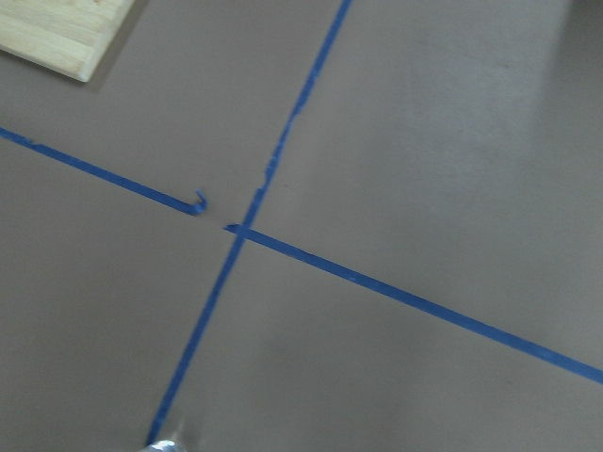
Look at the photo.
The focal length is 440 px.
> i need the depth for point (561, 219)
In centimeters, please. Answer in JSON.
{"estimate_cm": 38.2}
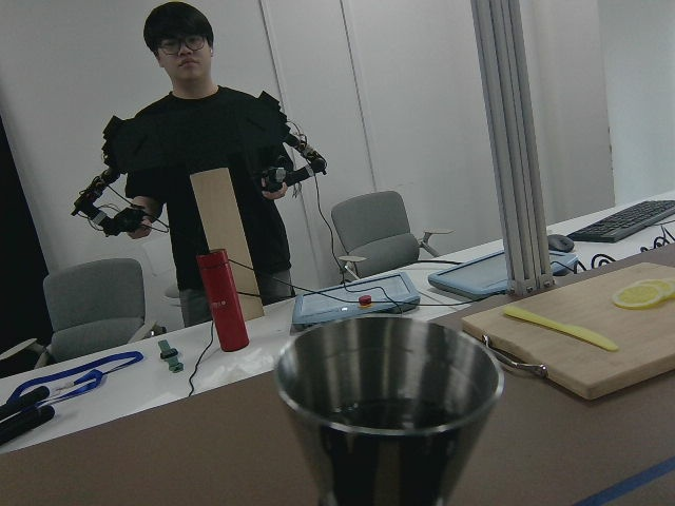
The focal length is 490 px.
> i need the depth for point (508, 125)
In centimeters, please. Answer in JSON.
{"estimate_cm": 70.4}
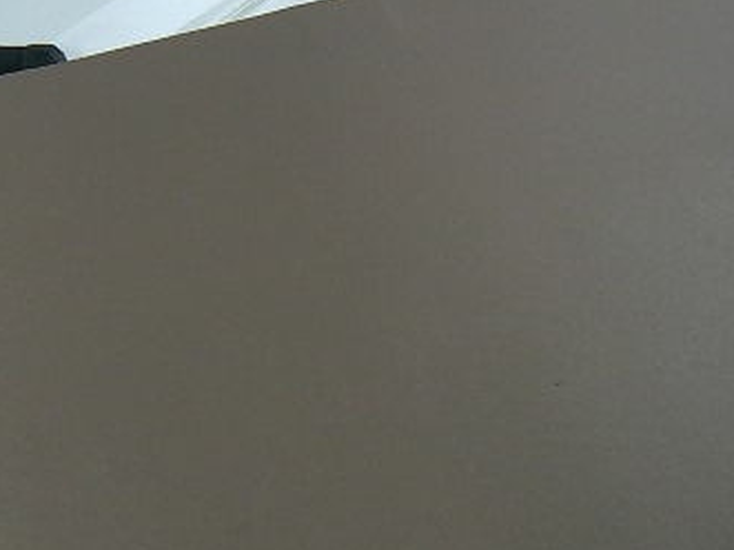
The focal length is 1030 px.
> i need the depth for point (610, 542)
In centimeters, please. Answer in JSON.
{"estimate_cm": 30.4}
